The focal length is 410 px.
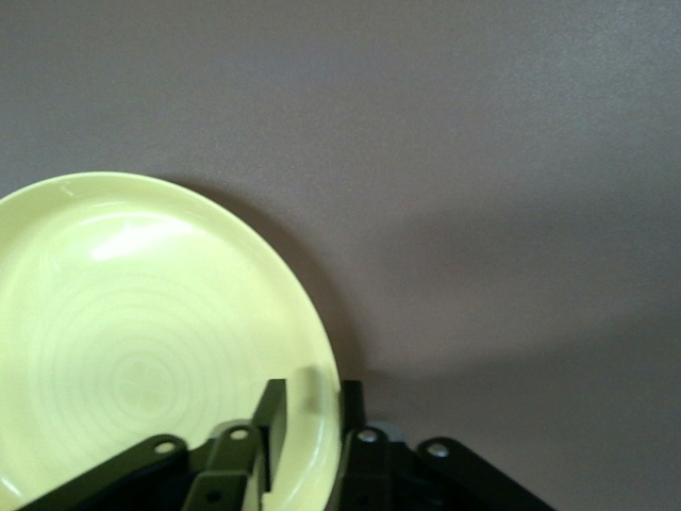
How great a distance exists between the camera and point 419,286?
16.4cm

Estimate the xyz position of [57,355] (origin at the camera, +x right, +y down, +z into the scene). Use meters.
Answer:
(-0.127, 0.044, 0.182)

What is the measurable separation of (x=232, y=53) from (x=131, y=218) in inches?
3.11

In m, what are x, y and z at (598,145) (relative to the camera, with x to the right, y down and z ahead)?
(0.094, -0.041, 0.151)

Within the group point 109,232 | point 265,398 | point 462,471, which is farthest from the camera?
point 109,232

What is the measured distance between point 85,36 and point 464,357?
20.7 centimetres

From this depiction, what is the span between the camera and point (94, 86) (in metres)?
0.17

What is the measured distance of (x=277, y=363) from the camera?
0.17 m

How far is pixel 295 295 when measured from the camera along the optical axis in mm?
159

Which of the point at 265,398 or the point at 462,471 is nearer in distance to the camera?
the point at 462,471

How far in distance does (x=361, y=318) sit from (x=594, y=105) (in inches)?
4.66

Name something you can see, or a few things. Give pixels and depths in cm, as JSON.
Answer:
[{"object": "yellow plate", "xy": [138, 340], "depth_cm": 17.6}]

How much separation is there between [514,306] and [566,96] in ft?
0.26

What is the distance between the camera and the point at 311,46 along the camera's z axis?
16.1 centimetres

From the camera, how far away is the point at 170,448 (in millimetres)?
110

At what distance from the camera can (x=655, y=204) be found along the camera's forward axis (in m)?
0.15

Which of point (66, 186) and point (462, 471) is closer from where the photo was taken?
point (462, 471)

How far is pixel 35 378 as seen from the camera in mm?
184
